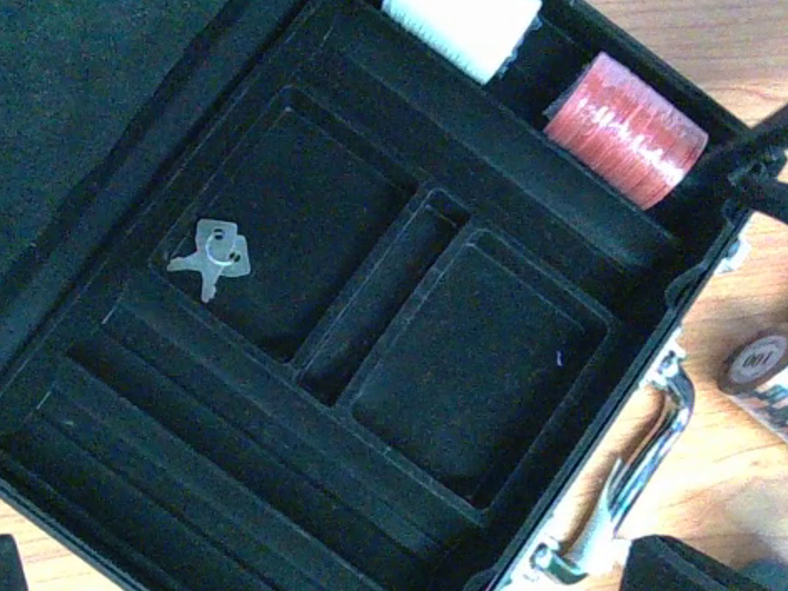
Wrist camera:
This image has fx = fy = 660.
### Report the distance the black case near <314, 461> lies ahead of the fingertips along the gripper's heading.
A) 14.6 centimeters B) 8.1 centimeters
A

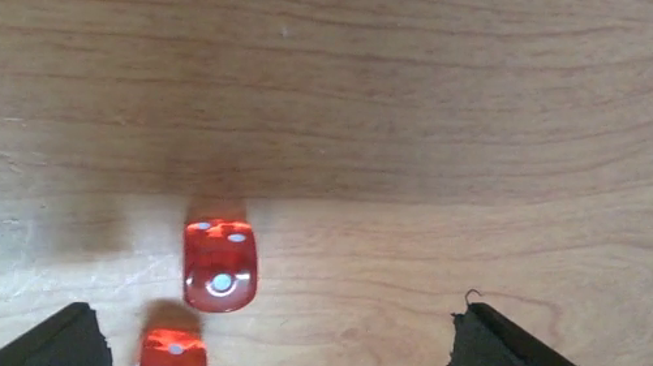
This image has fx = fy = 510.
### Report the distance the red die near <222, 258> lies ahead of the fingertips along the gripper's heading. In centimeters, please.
1.6 centimeters

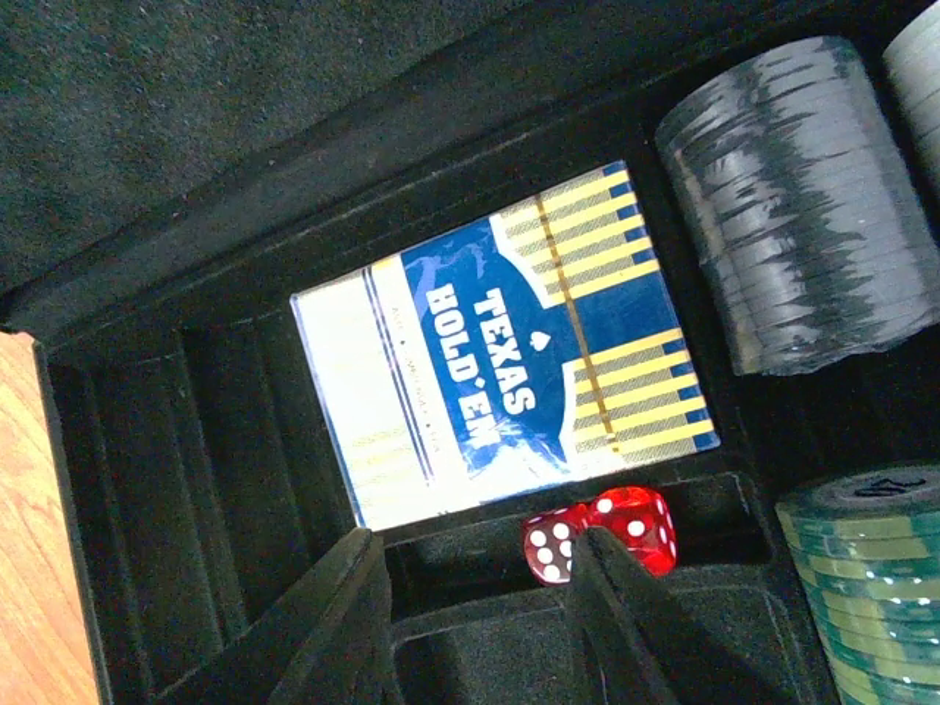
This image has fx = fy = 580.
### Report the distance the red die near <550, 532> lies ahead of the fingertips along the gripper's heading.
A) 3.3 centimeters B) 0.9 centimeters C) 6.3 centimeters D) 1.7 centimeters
A

